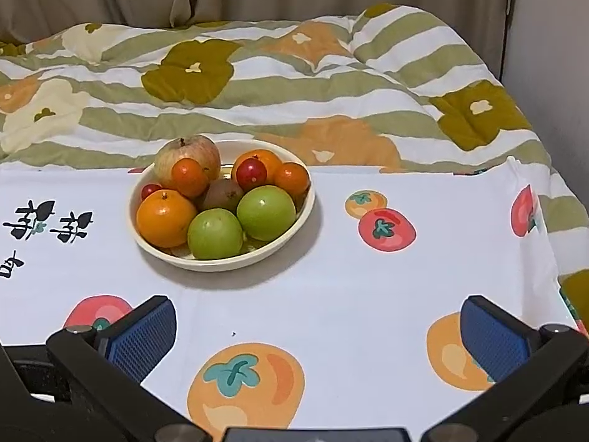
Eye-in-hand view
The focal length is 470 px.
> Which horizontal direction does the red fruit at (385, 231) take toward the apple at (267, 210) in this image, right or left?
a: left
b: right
a: left
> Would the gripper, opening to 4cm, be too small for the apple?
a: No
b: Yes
b: Yes
